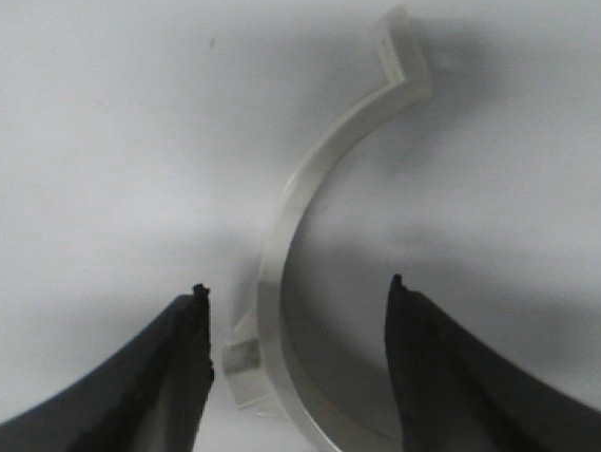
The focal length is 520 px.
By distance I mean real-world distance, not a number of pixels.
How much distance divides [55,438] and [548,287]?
0.428 feet

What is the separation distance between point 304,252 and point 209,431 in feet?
0.20

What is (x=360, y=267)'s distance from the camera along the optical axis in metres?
0.14

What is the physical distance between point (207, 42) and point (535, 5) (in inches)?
3.28

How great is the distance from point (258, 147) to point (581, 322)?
0.342 feet

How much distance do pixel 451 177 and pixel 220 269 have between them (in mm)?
68

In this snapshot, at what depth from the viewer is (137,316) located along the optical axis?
14.8 centimetres

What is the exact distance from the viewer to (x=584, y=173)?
141mm

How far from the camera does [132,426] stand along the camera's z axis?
2.91 inches

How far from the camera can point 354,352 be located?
14.9 centimetres

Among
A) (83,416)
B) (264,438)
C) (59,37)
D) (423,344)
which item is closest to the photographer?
(83,416)

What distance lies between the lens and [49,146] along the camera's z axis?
13.6cm

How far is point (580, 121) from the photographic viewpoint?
0.451ft

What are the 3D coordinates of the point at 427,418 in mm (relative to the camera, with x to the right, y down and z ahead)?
(24, 36, 99)

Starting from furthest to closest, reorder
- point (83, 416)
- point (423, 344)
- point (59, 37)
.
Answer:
point (59, 37) > point (423, 344) > point (83, 416)

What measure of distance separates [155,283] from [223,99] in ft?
0.18

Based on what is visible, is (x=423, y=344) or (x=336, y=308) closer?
(x=423, y=344)

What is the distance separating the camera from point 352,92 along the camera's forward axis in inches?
5.30

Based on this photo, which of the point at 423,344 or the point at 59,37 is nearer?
the point at 423,344

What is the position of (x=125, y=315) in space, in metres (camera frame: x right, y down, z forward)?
(-0.050, 0.025, 0.148)

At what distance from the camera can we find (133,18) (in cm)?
13.0

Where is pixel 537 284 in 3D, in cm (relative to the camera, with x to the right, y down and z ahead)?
(6.7, 1.6, 14.8)
